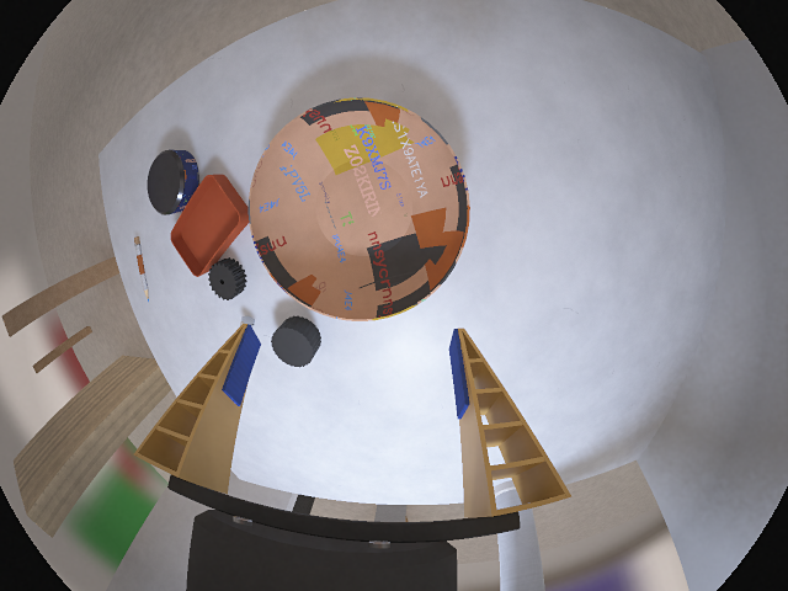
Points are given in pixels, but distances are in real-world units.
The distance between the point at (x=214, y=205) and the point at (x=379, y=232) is 8.4 inches.
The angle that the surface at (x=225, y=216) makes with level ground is 0°.
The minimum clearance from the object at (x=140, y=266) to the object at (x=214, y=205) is 4.7 inches.
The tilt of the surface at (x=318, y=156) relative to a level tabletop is 38°.
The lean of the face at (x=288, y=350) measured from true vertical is 90°.
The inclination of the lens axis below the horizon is 67°.
